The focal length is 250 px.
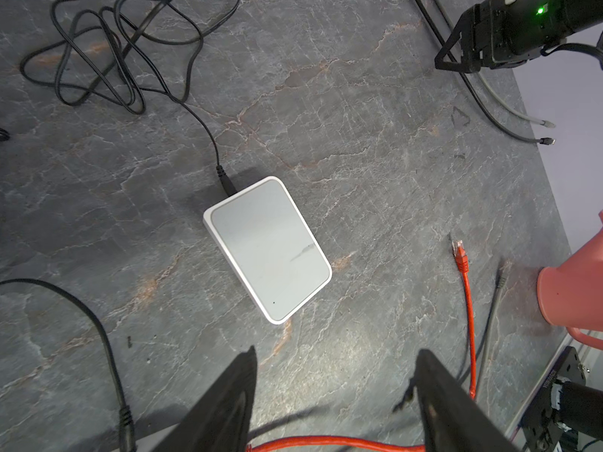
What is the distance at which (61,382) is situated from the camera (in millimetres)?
182

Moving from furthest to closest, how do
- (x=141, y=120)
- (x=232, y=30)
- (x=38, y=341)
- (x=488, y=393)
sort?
(x=488, y=393)
(x=232, y=30)
(x=141, y=120)
(x=38, y=341)

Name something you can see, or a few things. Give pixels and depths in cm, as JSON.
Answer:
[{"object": "pink watering can", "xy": [598, 290], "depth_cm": 32.7}]

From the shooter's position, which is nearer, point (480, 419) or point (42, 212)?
point (480, 419)

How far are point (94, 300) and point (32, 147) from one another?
0.104m

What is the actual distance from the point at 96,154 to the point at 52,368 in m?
0.135

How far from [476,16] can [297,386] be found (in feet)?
1.398

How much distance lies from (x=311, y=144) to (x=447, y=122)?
241mm

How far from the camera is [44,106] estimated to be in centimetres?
19.8

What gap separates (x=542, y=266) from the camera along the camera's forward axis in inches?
16.29

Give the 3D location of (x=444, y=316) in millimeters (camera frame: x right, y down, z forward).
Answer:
(183, 108, 308)

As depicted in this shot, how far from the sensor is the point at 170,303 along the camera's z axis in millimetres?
208

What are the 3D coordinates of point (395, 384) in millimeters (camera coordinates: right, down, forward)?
(103, 161, 269)

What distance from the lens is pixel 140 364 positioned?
0.197 meters

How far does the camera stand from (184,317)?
210 mm

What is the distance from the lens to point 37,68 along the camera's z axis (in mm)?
199

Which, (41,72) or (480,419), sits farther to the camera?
(41,72)

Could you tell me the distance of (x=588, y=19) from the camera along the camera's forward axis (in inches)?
8.13
